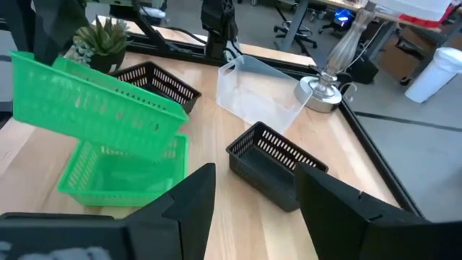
distance camera to the black basket at (265, 155):
0.459 meters
the black basket at (265, 155) horizontal side vs hand:
right
